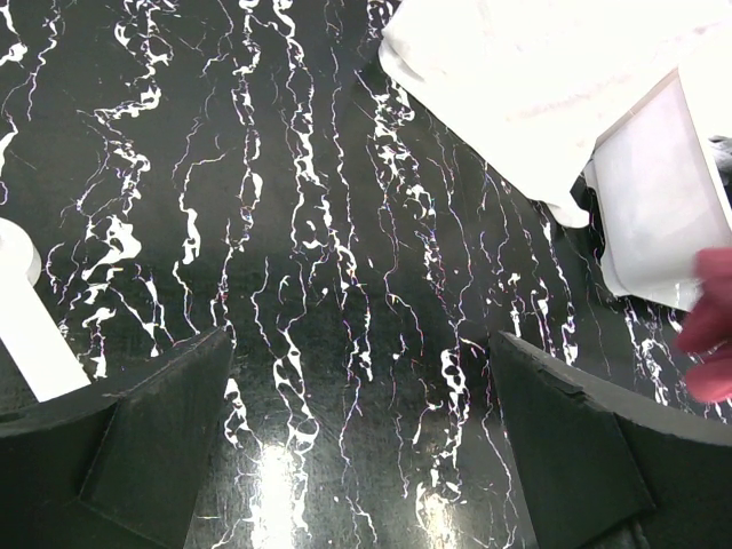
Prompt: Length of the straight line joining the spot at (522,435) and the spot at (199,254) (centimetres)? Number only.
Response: 32.4

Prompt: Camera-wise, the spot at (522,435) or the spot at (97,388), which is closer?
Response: spot at (97,388)

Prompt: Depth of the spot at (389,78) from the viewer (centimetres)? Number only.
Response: 55.5

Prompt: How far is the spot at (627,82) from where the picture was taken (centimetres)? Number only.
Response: 45.0

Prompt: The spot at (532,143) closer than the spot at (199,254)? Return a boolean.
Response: false

